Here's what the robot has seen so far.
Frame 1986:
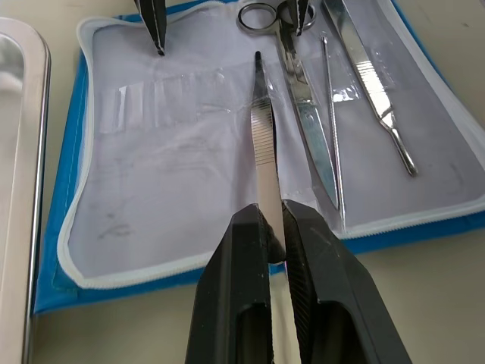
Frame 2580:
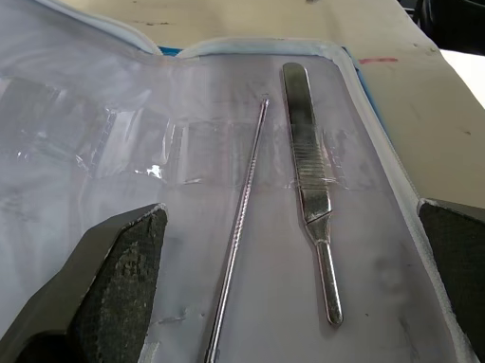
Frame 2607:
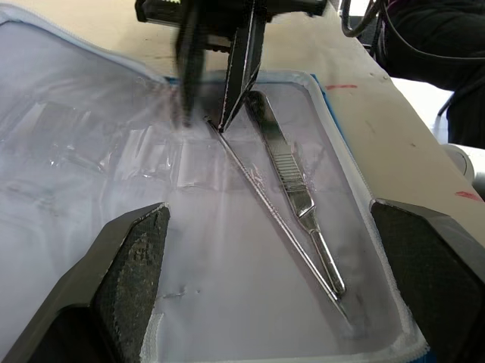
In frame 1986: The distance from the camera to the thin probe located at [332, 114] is 14.0 cm.
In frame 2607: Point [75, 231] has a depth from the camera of 9.3 cm.
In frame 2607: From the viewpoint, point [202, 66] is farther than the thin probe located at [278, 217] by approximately 3.6 cm.
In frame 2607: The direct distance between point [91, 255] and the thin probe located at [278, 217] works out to 6.0 cm.
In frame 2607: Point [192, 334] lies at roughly 7.6 cm from the camera.
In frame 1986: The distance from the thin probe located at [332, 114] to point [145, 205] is 9.4 cm.
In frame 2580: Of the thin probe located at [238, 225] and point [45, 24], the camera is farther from point [45, 24].
